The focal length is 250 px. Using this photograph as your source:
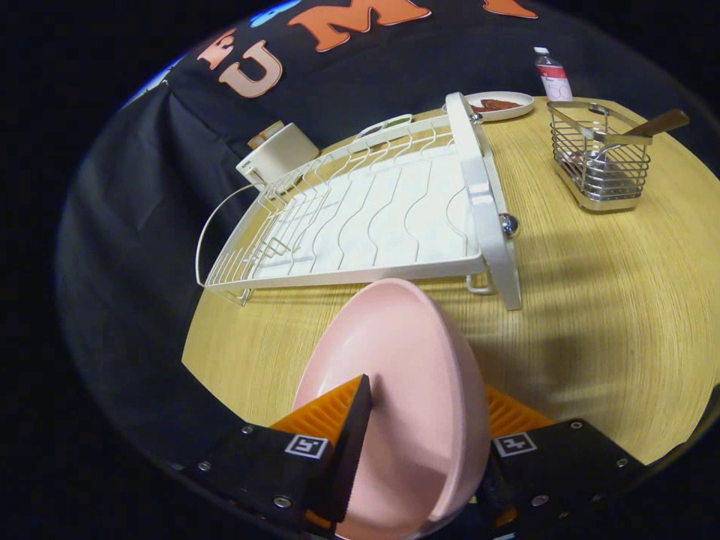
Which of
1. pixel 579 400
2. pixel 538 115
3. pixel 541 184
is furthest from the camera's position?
pixel 538 115

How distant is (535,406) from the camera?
0.344 ft

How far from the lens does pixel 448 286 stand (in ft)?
0.649

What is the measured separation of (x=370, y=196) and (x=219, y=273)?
0.886 ft

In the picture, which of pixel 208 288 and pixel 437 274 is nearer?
pixel 437 274

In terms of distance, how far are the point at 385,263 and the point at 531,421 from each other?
20.6 centimetres

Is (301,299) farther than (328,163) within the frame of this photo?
No

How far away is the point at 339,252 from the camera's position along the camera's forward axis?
11.90 inches

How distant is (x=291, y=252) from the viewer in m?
0.361

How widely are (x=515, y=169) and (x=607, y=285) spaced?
0.189 metres

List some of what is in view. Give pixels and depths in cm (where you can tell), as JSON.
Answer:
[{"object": "spoon", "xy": [654, 125]}, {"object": "wooden table", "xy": [598, 300], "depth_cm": 11.3}, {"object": "pink plate", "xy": [403, 375]}, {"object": "small bottle", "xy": [553, 75]}, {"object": "white box", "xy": [279, 154], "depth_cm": 52.3}, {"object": "metal wire basket", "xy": [601, 161]}]

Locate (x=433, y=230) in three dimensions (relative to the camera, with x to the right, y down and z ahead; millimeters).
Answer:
(71, -45, 231)

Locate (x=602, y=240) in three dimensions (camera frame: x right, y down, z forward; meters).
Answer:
(0.196, -0.033, 0.127)

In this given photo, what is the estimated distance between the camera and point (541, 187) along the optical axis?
0.627 ft

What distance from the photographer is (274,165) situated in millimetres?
517

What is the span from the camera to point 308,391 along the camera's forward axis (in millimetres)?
177

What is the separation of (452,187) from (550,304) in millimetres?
179

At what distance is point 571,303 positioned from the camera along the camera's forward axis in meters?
0.127
